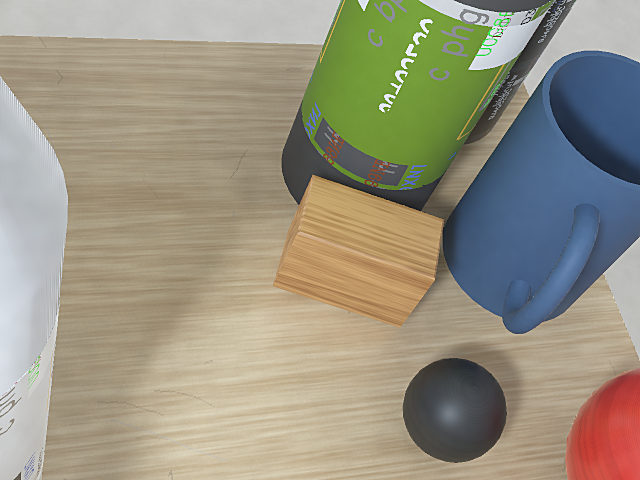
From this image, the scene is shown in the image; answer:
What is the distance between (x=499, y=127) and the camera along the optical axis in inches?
20.73

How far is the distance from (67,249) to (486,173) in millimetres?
188

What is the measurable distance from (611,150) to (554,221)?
0.235 ft

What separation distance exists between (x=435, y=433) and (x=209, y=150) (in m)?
0.177

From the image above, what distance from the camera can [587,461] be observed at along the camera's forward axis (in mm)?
376

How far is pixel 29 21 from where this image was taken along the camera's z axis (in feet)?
4.544

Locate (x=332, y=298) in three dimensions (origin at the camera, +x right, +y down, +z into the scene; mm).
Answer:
(6, 26, 429)

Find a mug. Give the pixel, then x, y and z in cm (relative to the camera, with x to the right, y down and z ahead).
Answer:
(553, 194), at (9.5, -1.8, 38.9)

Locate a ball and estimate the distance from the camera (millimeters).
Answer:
(454, 410), 377 millimeters

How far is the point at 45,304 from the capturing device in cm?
20.8

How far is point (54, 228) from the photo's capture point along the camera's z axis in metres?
0.199

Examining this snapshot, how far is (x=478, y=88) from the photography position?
0.379 metres

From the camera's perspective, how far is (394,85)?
377mm

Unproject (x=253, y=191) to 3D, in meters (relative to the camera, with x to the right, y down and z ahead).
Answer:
(-0.032, -0.023, 0.458)

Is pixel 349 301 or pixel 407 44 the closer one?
pixel 407 44

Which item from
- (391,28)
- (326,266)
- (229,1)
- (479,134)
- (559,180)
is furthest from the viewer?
(229,1)

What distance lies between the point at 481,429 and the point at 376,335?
0.074 m

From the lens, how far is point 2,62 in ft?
1.505

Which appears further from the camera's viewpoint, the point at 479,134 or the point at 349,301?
the point at 479,134
